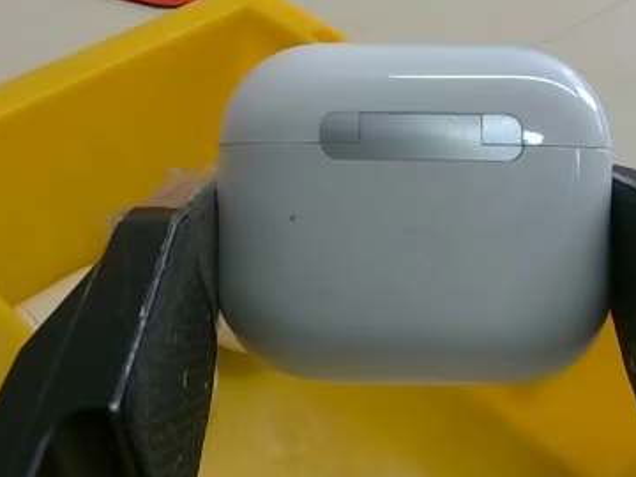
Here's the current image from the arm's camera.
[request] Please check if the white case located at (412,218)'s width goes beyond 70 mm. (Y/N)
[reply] N
